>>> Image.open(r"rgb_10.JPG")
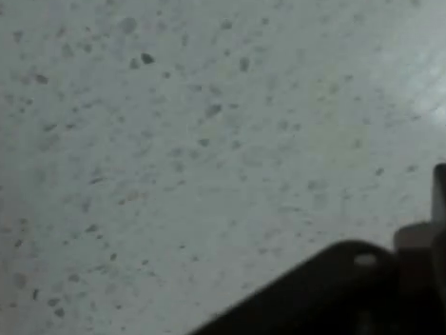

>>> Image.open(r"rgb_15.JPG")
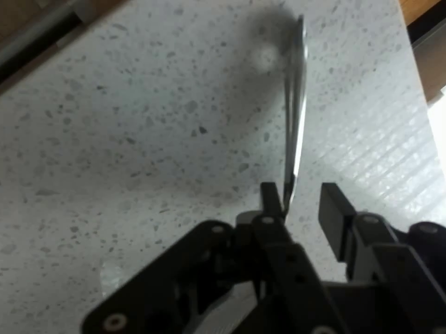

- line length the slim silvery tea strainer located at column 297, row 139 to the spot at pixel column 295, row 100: 1.9cm
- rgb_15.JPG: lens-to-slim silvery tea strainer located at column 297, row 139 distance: 16.4cm
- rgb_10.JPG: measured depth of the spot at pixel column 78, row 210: 24.1cm
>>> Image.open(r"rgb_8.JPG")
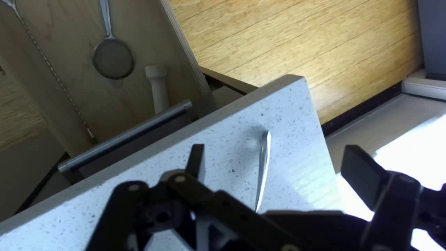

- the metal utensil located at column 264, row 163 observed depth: 27.9cm
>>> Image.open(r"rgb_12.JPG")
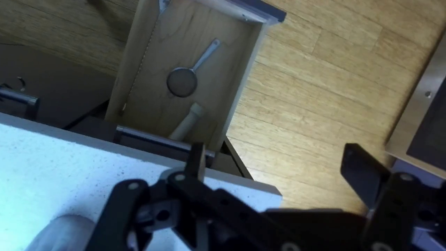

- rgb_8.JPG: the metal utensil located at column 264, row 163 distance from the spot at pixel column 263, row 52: 122.5cm
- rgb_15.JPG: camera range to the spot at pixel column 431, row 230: 11.6cm
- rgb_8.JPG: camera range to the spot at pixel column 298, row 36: 142.4cm
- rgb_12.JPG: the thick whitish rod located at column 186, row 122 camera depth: 66.0cm
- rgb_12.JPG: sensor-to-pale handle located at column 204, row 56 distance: 65.9cm
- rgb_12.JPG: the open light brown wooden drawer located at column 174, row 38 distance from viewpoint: 63.9cm
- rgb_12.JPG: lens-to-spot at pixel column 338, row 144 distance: 172.8cm
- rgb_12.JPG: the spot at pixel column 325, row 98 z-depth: 162.6cm
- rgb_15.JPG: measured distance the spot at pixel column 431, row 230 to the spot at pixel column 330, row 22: 9.7cm
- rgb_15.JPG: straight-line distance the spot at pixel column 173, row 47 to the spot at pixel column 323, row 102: 7.9cm
